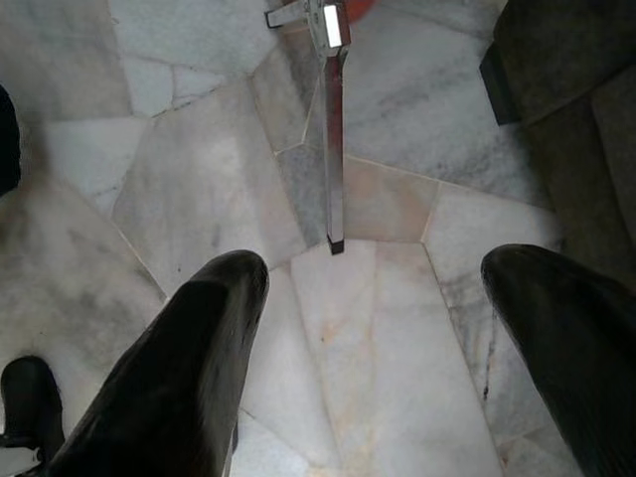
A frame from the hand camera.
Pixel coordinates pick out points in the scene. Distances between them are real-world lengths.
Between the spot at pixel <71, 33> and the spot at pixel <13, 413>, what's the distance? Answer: Roughly 579 millimeters.
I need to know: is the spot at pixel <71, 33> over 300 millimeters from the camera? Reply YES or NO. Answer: YES.
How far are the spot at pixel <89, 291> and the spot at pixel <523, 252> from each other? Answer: Roughly 640 millimeters.
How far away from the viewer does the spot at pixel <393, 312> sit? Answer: Roughly 639 millimeters.
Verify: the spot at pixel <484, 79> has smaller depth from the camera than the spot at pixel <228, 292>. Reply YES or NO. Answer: NO.
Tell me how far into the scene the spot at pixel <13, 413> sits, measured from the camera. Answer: Roughly 551 millimeters.
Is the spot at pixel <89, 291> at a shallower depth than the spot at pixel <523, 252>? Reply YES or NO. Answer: NO.
